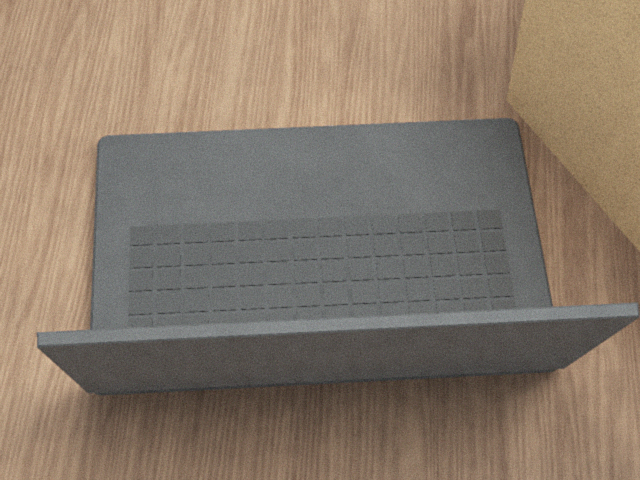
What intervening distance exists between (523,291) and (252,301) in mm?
186

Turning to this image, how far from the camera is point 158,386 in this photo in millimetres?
871

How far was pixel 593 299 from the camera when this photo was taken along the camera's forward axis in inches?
36.95

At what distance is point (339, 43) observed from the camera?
1.07 meters

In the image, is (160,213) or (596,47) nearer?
(596,47)

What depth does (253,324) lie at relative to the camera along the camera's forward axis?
0.70 m

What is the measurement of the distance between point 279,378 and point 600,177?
281mm

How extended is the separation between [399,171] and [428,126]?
0.05m

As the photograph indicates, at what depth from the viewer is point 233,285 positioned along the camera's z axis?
0.93m

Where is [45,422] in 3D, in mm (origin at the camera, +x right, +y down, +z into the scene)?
(-179, 119, 881)

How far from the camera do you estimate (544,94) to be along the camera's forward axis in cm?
98.5

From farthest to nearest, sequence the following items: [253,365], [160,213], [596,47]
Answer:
[160,213]
[596,47]
[253,365]

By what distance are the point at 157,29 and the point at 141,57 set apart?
32 millimetres

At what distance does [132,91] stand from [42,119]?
0.07m

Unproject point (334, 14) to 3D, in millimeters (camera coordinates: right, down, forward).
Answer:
(12, -182, 1091)

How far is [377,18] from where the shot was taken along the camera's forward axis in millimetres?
1089

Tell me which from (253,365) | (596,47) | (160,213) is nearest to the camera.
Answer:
(253,365)

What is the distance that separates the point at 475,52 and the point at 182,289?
31.8 centimetres

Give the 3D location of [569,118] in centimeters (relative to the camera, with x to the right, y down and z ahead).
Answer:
(17.9, -8.7, 96.8)

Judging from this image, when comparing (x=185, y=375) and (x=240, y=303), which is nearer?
(x=185, y=375)

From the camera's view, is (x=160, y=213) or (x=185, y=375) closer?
(x=185, y=375)

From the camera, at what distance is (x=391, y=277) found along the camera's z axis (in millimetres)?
932

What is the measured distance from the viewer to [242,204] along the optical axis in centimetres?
96.8
